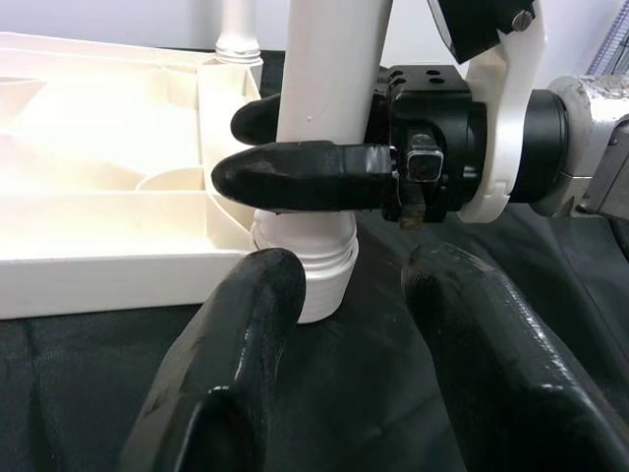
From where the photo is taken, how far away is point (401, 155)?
133mm

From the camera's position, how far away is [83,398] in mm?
149

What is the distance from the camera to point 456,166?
0.14 metres

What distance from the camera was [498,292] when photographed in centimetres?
6.8

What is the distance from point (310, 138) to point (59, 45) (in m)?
0.33

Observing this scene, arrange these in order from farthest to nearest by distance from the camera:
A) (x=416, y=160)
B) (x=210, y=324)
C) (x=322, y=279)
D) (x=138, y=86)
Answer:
(x=138, y=86), (x=322, y=279), (x=416, y=160), (x=210, y=324)

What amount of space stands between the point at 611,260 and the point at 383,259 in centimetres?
17.2

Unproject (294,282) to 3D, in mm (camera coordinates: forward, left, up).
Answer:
(92, 5, -11)

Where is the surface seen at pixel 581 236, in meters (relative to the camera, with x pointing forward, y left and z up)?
(0.303, -0.200, 0.000)

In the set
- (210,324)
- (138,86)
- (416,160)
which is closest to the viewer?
(210,324)

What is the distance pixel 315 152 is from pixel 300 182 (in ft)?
0.04

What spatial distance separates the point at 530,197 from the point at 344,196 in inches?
3.02

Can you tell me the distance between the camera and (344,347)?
19.1 cm

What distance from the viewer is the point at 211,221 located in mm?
201

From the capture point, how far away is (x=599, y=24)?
0.82m

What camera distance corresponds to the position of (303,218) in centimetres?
16.0

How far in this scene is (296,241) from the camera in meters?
0.17

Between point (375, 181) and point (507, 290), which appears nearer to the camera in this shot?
point (507, 290)

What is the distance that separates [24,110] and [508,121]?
1.060 feet

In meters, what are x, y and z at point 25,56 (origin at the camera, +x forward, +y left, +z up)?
(0.334, 0.243, 0.150)

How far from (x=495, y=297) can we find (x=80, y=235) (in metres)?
0.20

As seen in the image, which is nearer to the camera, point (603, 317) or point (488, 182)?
point (488, 182)

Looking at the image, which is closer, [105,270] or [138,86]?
[105,270]
